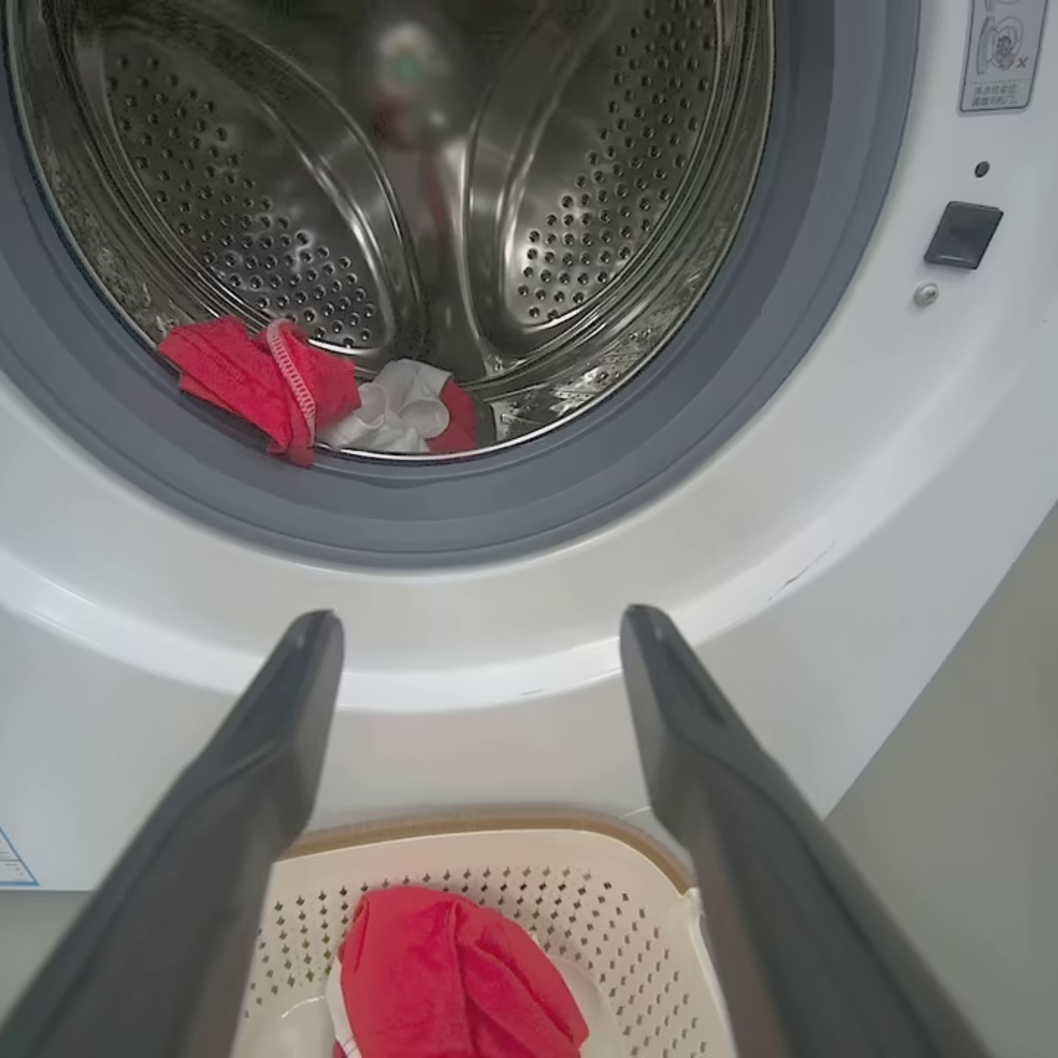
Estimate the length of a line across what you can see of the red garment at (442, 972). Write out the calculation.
True span ≈ 13.4 cm
Opposite edges: (340, 972), (559, 972)
Span in the image = 559 − 340 = 219 px
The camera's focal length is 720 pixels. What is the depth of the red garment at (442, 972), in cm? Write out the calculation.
Distance from the camera = focal length × true span ÷ span in the image = 720 × 13.4 ÷ 219 = 44.1 cm
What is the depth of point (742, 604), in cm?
35.3
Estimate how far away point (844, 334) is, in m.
0.28
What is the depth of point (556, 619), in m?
0.37
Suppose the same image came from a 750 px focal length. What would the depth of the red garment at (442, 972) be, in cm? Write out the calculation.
Distance from the camera = focal length × true span ÷ span in the image = 750 × 13.4 ÷ 219 = 45.9 cm
